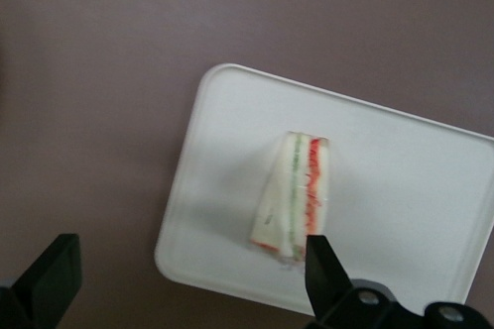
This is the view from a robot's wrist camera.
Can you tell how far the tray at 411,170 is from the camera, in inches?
17.7 inches
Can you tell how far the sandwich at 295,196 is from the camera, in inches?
16.8 inches
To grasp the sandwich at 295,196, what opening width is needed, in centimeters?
7.2 centimeters
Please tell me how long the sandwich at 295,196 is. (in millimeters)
149 millimeters
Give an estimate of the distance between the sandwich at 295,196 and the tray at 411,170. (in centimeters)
14.5 centimeters
